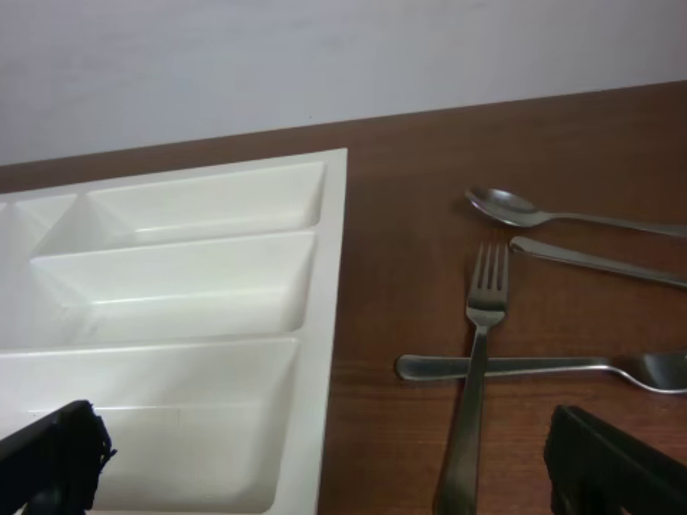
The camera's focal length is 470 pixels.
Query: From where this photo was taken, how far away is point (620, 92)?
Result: 572 mm
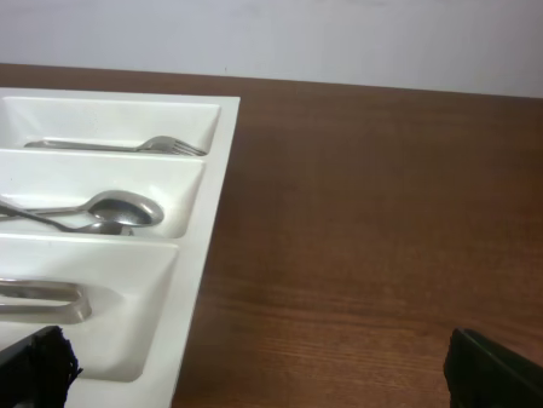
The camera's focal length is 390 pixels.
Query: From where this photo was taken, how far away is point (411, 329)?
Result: 290 mm
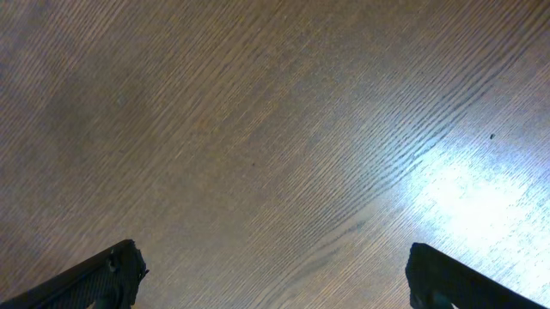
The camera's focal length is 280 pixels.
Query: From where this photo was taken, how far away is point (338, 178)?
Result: 248 mm
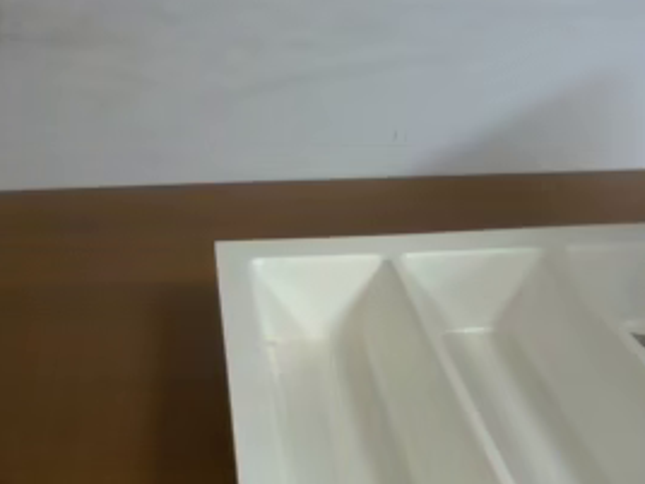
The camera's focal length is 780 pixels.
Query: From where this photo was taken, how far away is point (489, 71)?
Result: 600 mm
